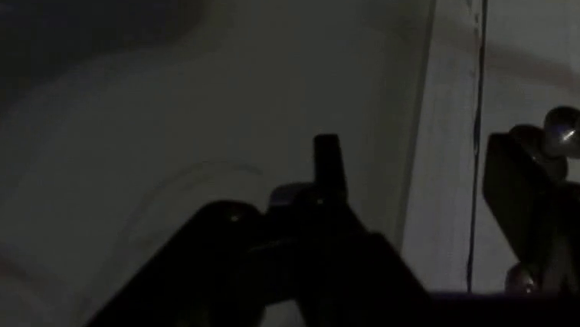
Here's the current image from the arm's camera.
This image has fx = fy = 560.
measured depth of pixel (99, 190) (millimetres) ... 386
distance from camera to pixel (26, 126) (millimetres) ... 389
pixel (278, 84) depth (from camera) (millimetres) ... 446
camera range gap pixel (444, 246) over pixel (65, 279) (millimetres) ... 69
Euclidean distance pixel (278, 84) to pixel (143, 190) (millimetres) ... 133
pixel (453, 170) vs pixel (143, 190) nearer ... pixel (143, 190)
